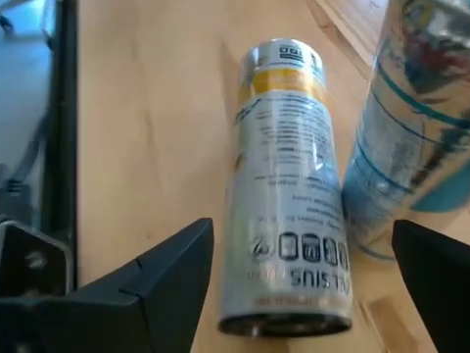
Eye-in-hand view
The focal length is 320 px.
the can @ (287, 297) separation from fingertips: 1 inch
